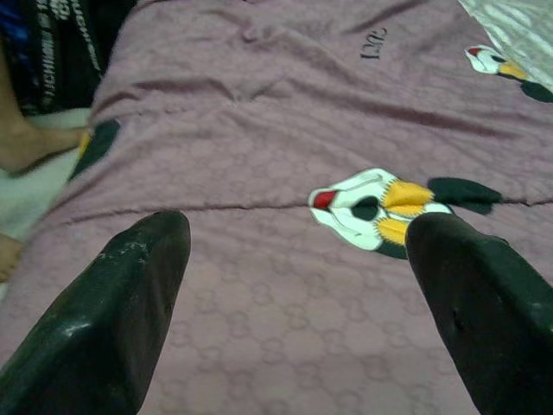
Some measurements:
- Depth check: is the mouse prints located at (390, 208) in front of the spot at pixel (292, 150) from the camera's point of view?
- yes
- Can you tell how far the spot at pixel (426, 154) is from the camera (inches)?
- The camera is 11.7 inches from the spot at pixel (426, 154).
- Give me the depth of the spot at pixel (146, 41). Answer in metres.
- Around 0.444 metres.
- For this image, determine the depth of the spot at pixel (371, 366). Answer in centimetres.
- It's roughly 16.3 centimetres from the lens.
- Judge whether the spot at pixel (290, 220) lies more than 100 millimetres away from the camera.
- yes
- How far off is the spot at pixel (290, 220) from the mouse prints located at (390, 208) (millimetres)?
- Looks like 73 millimetres.
